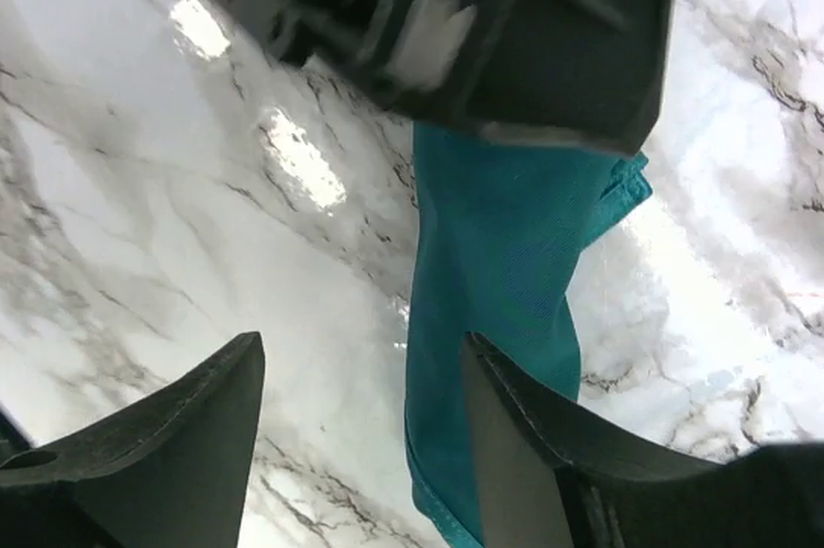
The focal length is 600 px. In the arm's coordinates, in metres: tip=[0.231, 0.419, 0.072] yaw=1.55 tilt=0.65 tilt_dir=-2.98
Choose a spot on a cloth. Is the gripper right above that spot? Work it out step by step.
Cloth: pixel (509, 214)
Where the gripper would land: (387, 289)
Offset right in the image ≈ 0.037 m
Offset up in the image ≈ 0.032 m
Image right, in the arm's axes = (cos(yaw), sin(yaw)) = (cos(1.55), sin(1.55)) = (0.021, 1.000)
Image up, in the arm's axes = (-sin(yaw), cos(yaw)) = (-1.000, 0.021)
Move = offset right * image right + offset up * image up = 0.037 * (0.021, 1.000) + 0.032 * (-1.000, 0.021) = (-0.031, 0.038) m
Goal = tip + move = (0.231, 0.419) + (-0.031, 0.038) = (0.200, 0.457) m
Distance to move = sqrt((-0.031)^2 + 0.038^2) = 0.049 m
Lined up (within 0.02 m)? 0.049 >= 0.02, so no
